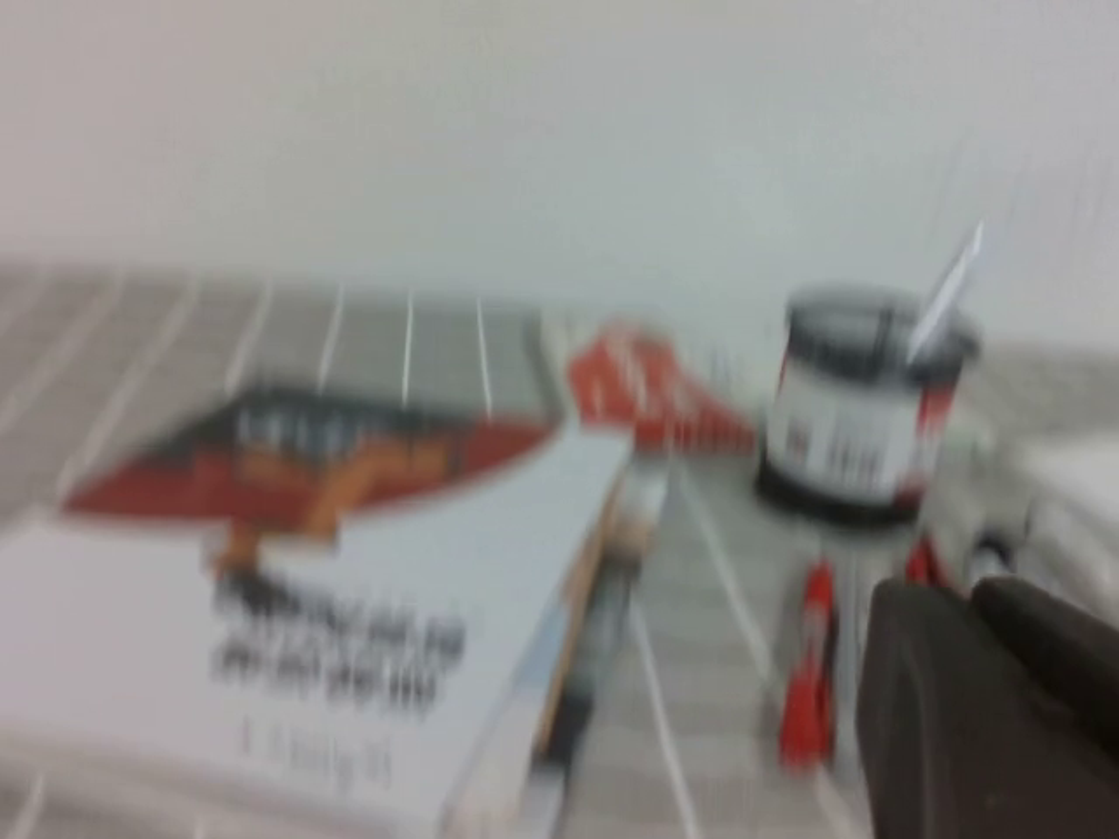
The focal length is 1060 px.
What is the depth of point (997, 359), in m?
0.78
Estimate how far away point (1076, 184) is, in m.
0.76
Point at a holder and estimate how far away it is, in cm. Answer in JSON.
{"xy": [855, 420], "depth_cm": 48.8}
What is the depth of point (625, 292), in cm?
78.1
